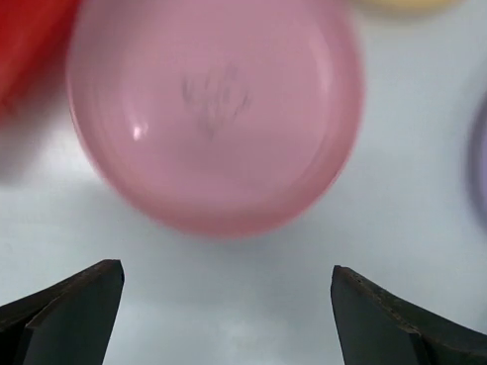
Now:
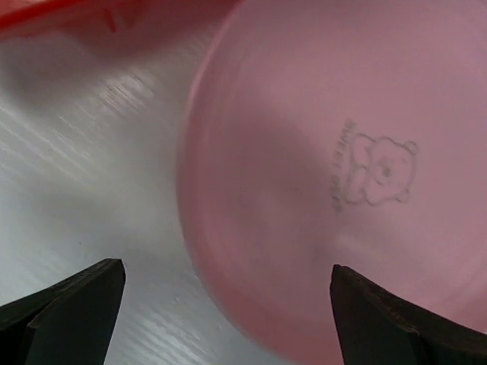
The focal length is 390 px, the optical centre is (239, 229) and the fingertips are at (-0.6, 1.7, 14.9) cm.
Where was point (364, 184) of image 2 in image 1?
[217, 109]
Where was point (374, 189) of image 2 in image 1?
[226, 108]
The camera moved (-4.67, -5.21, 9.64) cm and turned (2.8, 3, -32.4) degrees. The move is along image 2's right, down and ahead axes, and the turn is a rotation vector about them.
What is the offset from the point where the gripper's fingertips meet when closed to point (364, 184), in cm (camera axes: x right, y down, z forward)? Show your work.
In image 1: (217, 109)
Lens distortion: small
Without the rotation = (217, 109) rotated by (-2.8, -3, 32.4) degrees = (260, 130)
Parallax in x = 260 − 364 = -104 px
Pixels from centre = 260 − 239 = 21 px
Depth = (focal length × move right − pixels from centre × move ahead) ÷ parallax = (390 × (-4.67) − 21 × 9.64) ÷ (-104) = (-1821.3 − 202.44) ÷ (-104) = -2023.74 ÷ (-104) = 19.5 cm
Right of the camera = (x − centre x) × depth ÷ focal length = (364 − 239) × 19.5 ÷ 390 = 6.2 cm
Down from the camera = (y − centre y) × depth ÷ focal length = (184 − 229) × 19.5 ÷ 390 = -2.2 cm
Offset = (right, down, depth) − fingertips = (6.2, -2.2, 19.5) − (-0.6, 1.7, 14.9) = (6.8, -3.9, 4.6) cm
Between the fingers? no
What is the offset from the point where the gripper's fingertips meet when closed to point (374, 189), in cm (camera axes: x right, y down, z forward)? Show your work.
In image 1: (226, 108)
Lens distortion: small
Without the rotation = (226, 108) rotated by (-2.8, -3, 32.4) degrees = (268, 134)
Parallax in x = 268 − 374 = -106 px
Pixels from centre = 268 − 239 = 29 px
Depth = (focal length × move right − pixels from centre × move ahead) ÷ parallax = (390 × (-4.67) − 29 × 9.64) ÷ (-106) = (-1821.3 − 279.56) ÷ (-106) = -2100.86 ÷ (-106) = 19.8 cm
Right of the camera = (x − centre x) × depth ÷ focal length = (374 − 239) × 19.8 ÷ 390 = 6.9 cm
Down from the camera = (y − centre y) × depth ÷ focal length = (189 − 229) × 19.8 ÷ 390 = -2.0 cm
Offset = (right, down, depth) − fingertips = (6.9, -2.0, 19.8) − (-0.6, 1.7, 14.9) = (7.5, -3.7, 4.9) cm
Between the fingers? no
